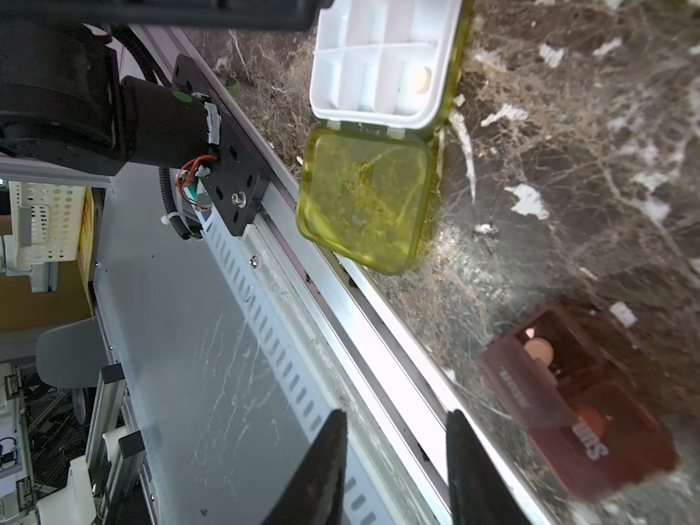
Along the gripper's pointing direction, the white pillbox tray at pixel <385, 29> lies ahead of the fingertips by 118 millimetres.
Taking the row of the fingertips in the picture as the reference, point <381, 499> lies below it.
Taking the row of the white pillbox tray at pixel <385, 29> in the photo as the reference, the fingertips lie below it.
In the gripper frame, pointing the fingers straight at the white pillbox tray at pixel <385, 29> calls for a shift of 5 millimetres left and 111 millimetres up.
